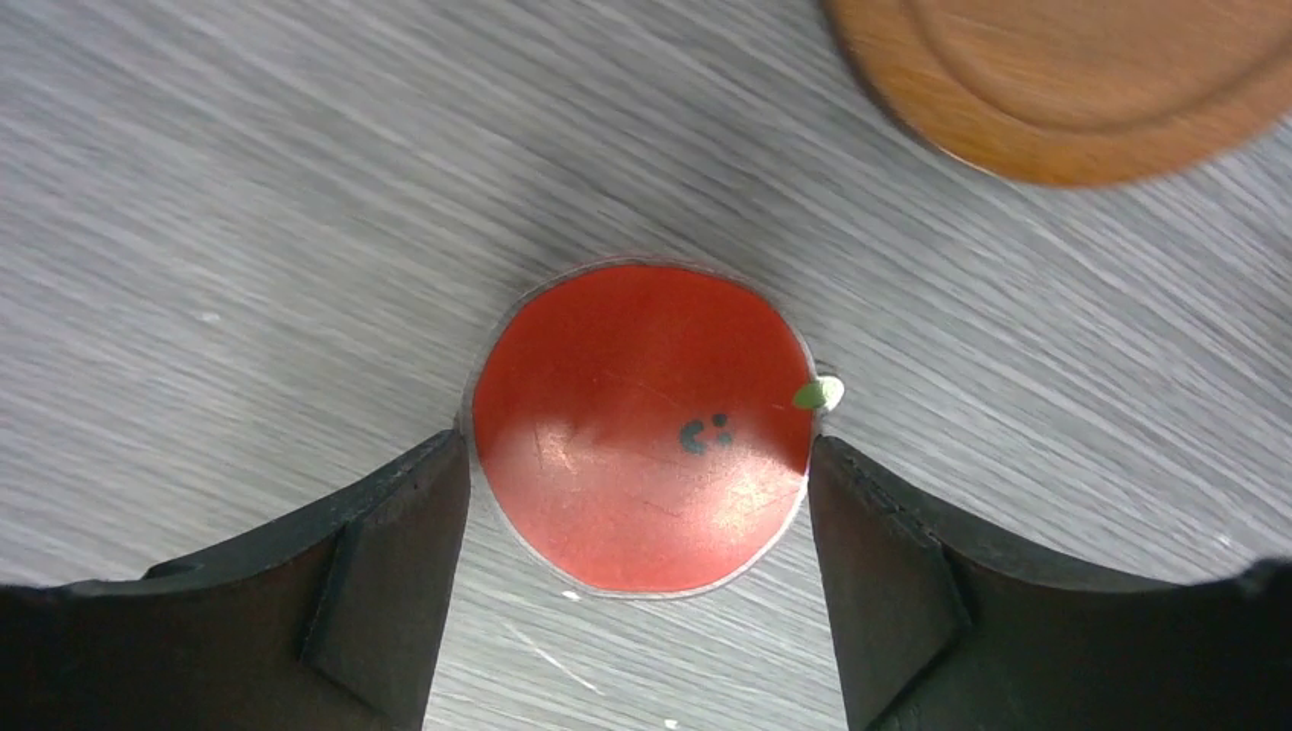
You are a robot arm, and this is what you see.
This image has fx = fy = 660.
How much is the width of the red-orange coaster near (643, 434)?
A. 15.7 centimetres
B. 3.8 centimetres
C. 1.9 centimetres
D. 7.7 centimetres
=> D
Can you estimate how far the brown coaster near (1074, 92) is from the red-orange coaster near (643, 434)?
A. 15.1 centimetres
B. 10.5 centimetres
C. 21.8 centimetres
=> B
